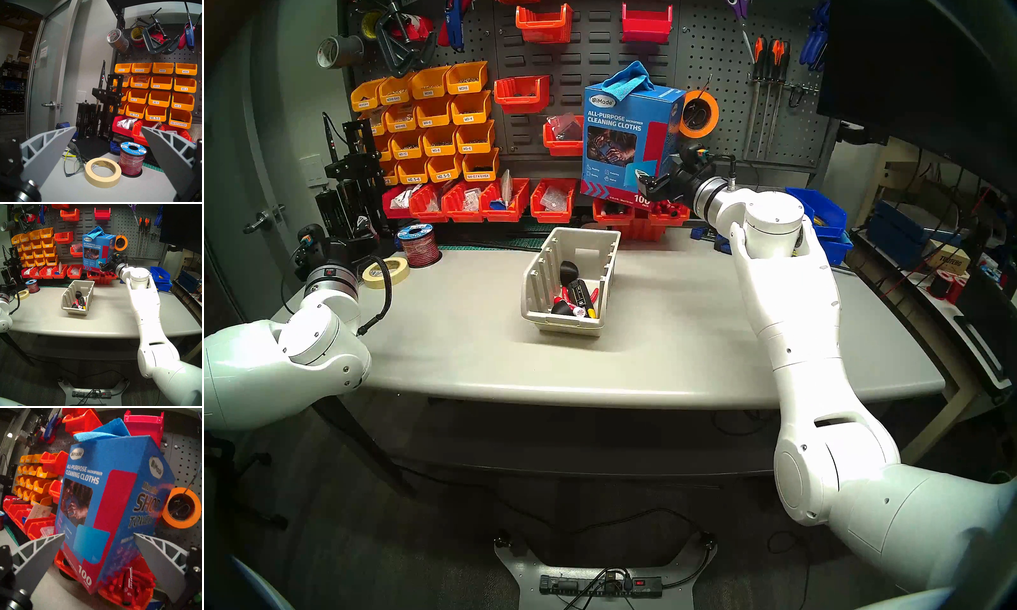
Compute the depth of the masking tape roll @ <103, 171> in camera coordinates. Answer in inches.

12.1in

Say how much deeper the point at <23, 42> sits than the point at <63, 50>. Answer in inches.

117.8in

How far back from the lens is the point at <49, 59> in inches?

45.8in

